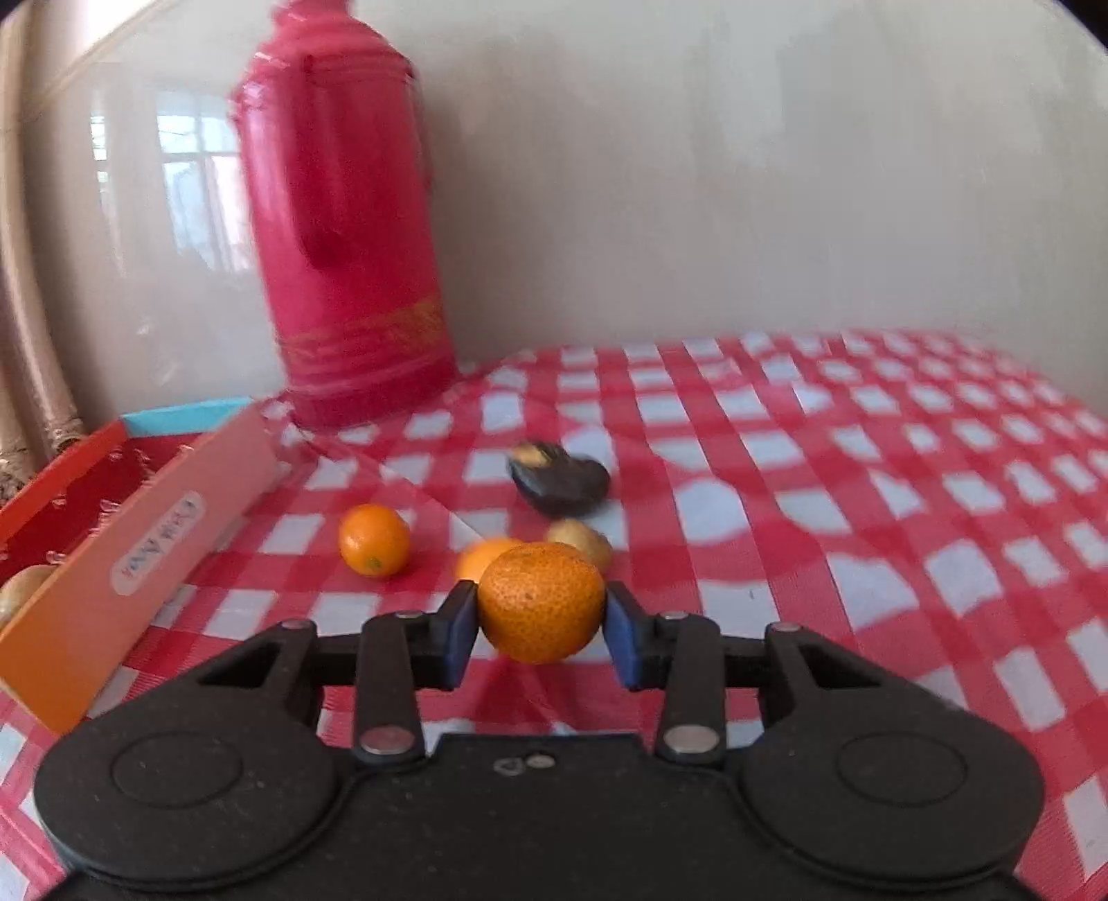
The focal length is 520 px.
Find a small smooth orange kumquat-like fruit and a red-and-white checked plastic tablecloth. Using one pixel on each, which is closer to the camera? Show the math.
Small smooth orange kumquat-like fruit: pixel (374, 539), depth: about 21.2 cm
Red-and-white checked plastic tablecloth: pixel (831, 485), depth: about 23.8 cm
Compare the depths: 21.2 < 23.8
Closer: small smooth orange kumquat-like fruit
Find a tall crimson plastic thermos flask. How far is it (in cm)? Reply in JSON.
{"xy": [343, 229], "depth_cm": 30.3}
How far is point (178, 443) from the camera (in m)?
0.33
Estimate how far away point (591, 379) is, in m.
0.40
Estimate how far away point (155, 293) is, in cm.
47.1
